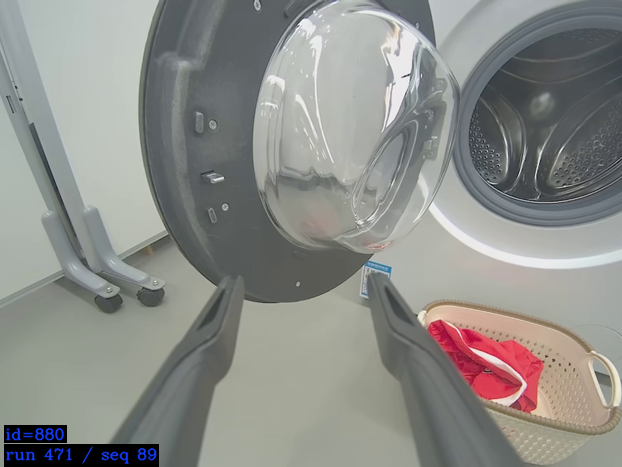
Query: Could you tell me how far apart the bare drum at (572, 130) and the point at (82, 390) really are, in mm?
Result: 1146mm
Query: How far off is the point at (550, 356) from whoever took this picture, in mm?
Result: 556mm
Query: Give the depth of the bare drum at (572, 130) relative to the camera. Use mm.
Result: 711mm
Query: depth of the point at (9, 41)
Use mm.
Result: 587mm
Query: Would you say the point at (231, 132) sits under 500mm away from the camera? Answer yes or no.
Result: Yes
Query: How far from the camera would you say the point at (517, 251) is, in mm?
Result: 581mm
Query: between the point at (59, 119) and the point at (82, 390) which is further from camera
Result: The point at (59, 119)
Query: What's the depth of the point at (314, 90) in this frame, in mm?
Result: 280mm
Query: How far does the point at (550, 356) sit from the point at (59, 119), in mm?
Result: 1128mm
